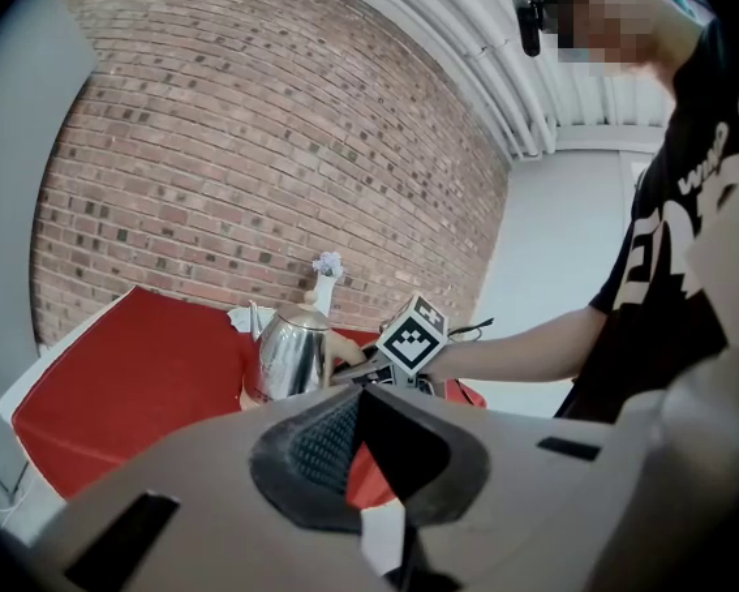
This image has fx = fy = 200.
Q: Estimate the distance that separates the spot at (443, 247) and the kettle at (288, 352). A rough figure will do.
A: about 1185 millimetres
